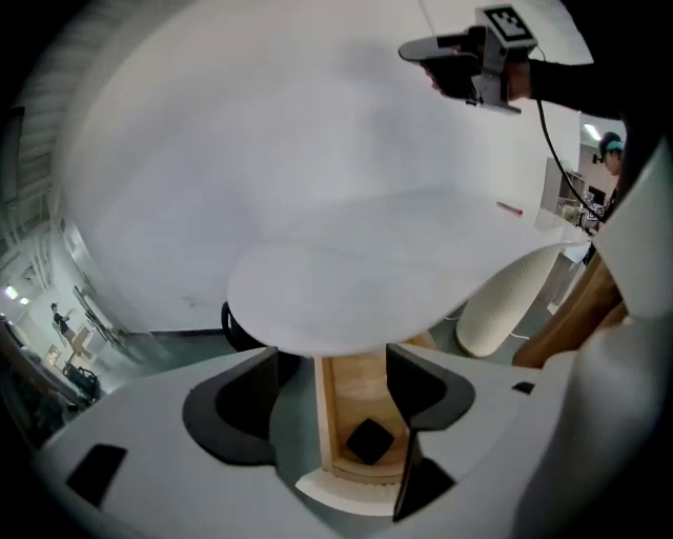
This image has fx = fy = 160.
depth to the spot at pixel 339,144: 537mm
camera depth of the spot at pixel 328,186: 630mm
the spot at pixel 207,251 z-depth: 762mm
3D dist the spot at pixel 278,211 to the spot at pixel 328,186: 253mm
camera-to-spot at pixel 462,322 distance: 642mm
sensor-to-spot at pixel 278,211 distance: 681mm
